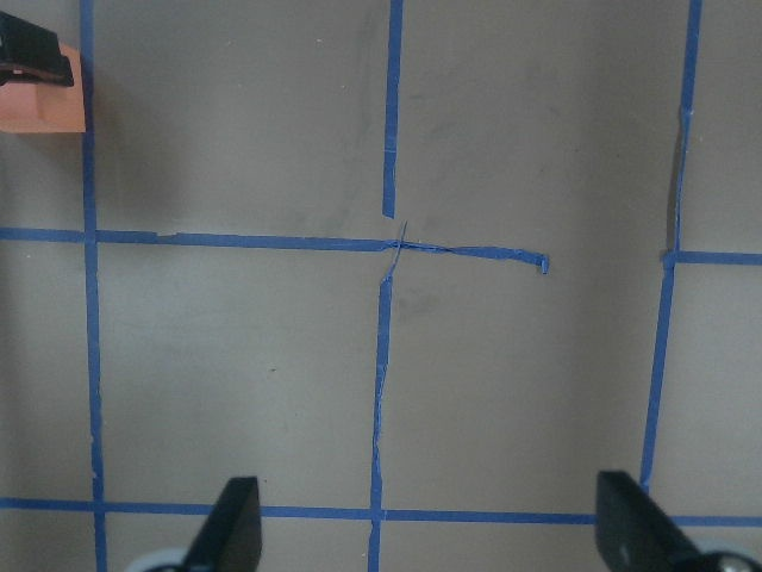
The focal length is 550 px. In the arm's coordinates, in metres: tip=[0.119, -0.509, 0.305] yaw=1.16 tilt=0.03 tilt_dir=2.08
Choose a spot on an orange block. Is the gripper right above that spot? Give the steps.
Orange block: at (32, 107)
Spot straight below the gripper: (393, 328)
Error right in the picture ≈ -0.248 m
Error up in the picture ≈ 0.172 m
Picture right, in the arm's axes = (cos(yaw), sin(yaw)) = (cos(1.16), sin(1.16)) = (0.399, 0.917)
Picture up, in the arm's axes = (-sin(yaw), cos(yaw)) = (-0.917, 0.399)
Move = error right · picture right + error up · picture up = -0.248 · (0.399, 0.917) + 0.172 · (-0.917, 0.399) = (-0.257, -0.159) m
Target = tip + move = (0.119, -0.509) + (-0.257, -0.159) = (-0.138, -0.668) m
Distance to move = √((-0.257)² + (-0.159)²) = 0.302 m
Lined up (within 0.02 m)? 0.302 ≥ 0.02, so no
